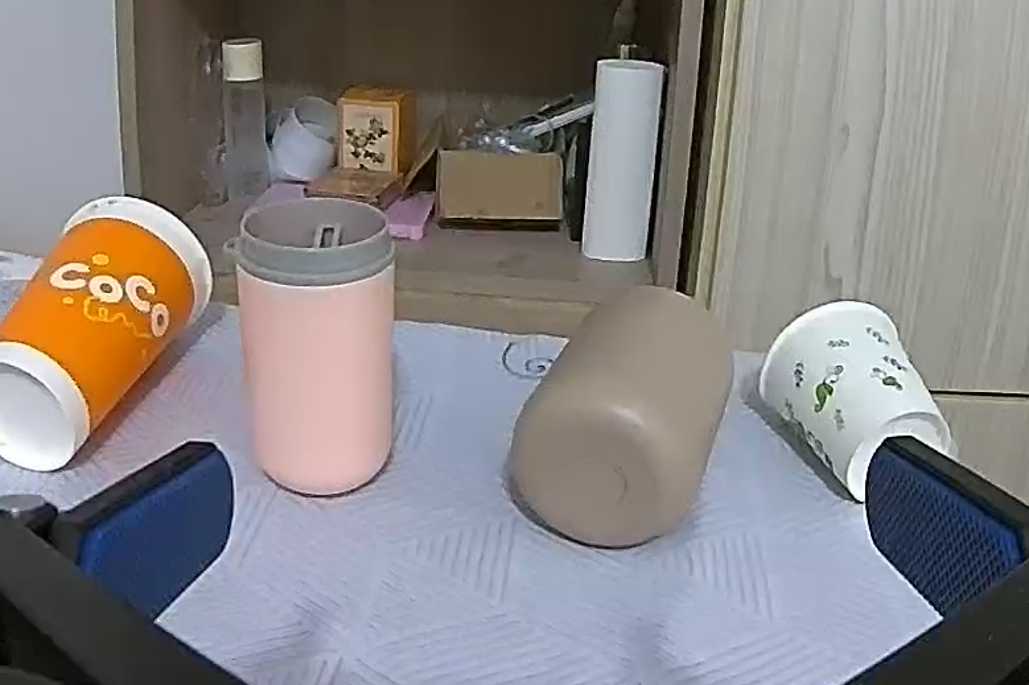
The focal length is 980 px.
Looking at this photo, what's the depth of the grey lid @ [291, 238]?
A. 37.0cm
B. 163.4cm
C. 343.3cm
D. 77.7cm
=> A.
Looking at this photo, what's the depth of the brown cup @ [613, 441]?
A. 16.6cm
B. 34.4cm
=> B.
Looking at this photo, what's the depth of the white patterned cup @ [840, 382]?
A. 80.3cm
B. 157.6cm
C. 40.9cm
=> C.
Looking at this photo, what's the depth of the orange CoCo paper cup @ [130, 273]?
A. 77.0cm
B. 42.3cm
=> B.
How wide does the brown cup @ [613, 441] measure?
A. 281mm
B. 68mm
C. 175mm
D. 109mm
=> B.
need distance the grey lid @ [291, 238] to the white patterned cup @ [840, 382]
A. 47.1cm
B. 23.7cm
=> B.
